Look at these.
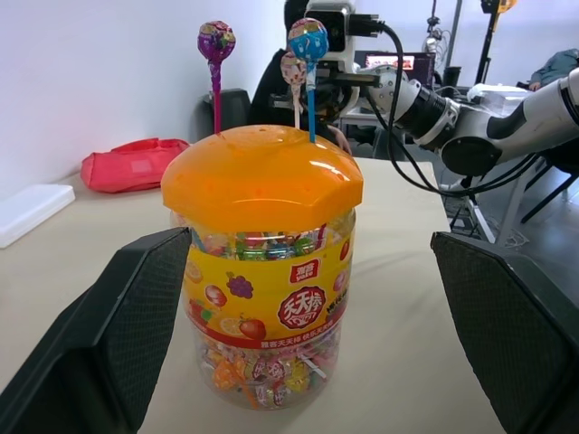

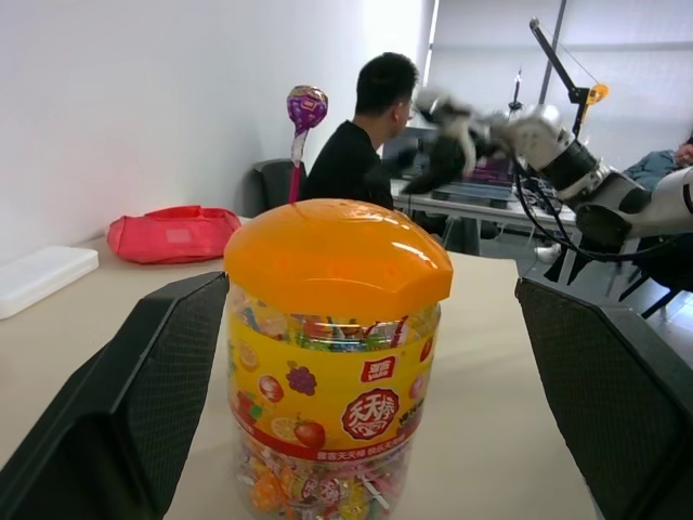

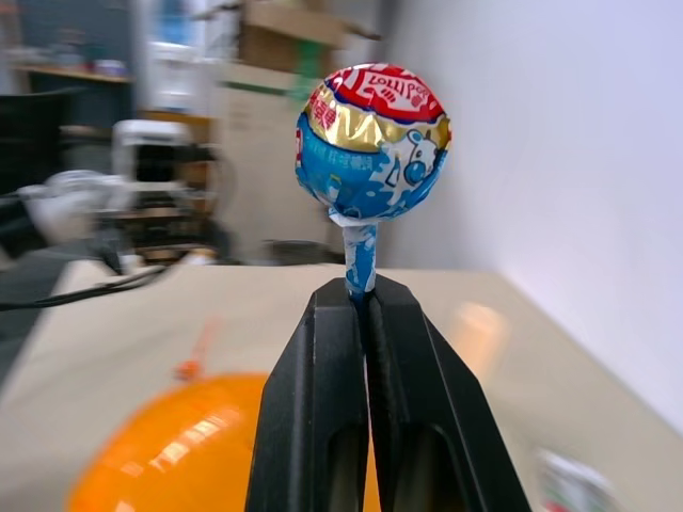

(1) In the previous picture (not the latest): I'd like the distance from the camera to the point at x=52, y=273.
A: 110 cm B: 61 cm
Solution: B
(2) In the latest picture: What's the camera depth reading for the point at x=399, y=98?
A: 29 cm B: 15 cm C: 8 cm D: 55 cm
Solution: C
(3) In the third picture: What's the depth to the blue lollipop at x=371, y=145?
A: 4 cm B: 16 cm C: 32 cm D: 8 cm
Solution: D
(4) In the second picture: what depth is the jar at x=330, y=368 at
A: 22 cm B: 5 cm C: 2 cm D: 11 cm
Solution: A
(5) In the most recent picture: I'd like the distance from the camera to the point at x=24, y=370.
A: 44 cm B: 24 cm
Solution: A
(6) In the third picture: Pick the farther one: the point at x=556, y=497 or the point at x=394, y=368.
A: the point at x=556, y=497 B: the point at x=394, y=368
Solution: A
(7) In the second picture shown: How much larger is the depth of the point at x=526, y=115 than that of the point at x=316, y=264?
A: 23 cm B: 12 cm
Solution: A
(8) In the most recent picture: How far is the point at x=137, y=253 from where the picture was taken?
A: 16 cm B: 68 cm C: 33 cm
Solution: C
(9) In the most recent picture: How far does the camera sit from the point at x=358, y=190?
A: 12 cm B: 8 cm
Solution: B
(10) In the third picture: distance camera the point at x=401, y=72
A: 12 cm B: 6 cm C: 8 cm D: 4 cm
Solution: C
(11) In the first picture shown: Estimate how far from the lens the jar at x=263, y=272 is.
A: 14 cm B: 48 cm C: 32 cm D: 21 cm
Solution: D
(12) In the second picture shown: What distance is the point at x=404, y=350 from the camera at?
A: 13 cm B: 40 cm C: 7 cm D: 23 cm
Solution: D
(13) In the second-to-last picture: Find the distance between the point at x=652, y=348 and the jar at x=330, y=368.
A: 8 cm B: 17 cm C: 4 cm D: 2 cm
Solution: B
